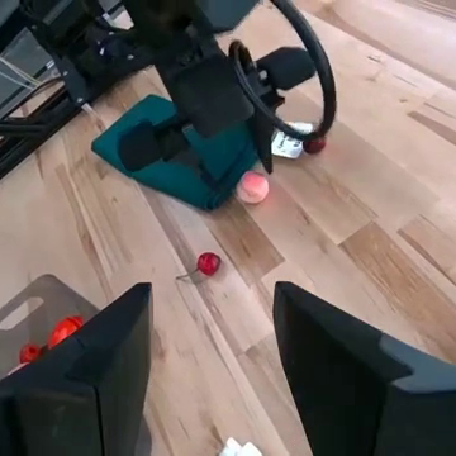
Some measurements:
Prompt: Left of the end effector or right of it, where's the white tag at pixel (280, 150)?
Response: right

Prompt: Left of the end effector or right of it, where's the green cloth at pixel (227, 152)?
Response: right

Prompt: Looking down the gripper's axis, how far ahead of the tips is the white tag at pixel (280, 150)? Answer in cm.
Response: 35.2 cm

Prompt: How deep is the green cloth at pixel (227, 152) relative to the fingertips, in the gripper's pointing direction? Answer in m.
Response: 0.376 m

